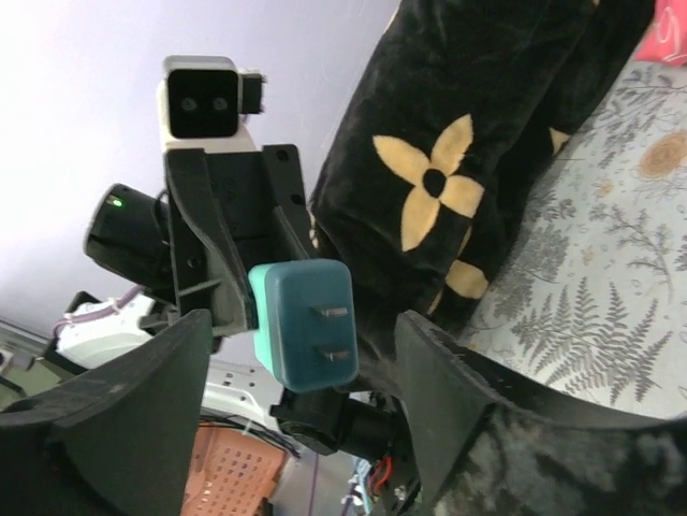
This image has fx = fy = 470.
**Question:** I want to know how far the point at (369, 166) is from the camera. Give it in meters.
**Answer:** 0.511 meters

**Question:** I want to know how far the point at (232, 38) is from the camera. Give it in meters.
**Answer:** 0.706 meters

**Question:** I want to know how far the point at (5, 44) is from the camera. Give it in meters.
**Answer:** 0.668 meters

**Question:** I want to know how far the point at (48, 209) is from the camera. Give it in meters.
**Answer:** 0.746 meters

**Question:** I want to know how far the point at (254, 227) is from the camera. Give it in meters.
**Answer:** 0.254 meters

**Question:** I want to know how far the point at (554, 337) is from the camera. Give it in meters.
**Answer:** 0.405 meters

